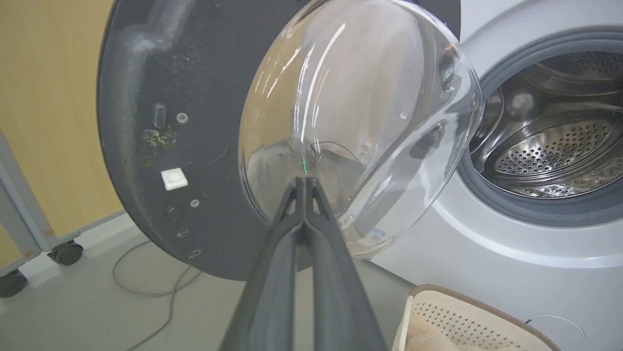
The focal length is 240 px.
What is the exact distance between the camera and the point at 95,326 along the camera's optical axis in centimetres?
50.1

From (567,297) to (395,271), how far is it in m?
0.356

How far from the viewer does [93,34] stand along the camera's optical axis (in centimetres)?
47.7

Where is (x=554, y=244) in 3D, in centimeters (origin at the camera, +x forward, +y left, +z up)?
(44.2, -48.6, -14.9)

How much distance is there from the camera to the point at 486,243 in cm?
50.1

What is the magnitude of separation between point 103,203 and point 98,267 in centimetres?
18.7

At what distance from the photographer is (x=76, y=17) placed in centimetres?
44.3

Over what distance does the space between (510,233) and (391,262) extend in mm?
286

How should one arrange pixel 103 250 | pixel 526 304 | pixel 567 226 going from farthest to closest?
1. pixel 103 250
2. pixel 526 304
3. pixel 567 226

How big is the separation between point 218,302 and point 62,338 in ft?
1.078

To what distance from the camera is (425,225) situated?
55.1 centimetres

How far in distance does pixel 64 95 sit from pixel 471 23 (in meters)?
0.795

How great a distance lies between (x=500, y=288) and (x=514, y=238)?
12.9cm

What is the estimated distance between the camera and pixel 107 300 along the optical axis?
1.828 feet

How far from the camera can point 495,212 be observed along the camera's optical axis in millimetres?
479

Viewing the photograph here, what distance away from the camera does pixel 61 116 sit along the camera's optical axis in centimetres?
48.0

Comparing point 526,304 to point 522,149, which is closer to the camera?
point 526,304

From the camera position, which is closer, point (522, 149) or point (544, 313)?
point (544, 313)

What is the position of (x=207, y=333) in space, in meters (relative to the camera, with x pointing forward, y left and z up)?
(0.522, 0.229, -0.369)

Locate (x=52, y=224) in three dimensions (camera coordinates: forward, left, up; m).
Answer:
(0.524, 0.599, -0.127)

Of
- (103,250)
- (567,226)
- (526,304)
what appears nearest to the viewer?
(567,226)

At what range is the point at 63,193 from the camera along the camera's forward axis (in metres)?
0.525
